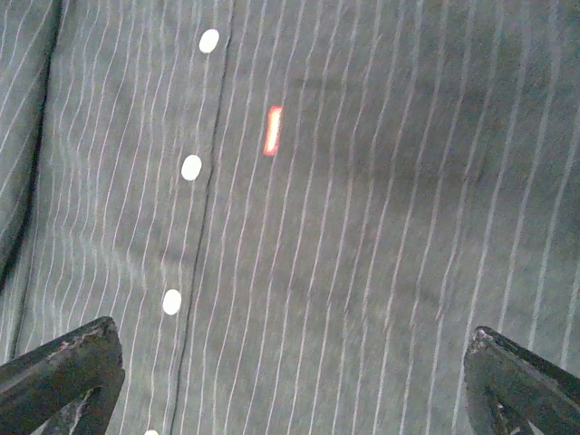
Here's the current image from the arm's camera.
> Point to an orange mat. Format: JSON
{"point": null}
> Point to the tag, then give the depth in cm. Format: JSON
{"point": [273, 130], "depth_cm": 20}
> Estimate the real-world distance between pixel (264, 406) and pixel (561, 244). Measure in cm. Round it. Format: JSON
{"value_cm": 16}
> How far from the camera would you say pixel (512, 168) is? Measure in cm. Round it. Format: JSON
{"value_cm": 15}
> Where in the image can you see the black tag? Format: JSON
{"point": null}
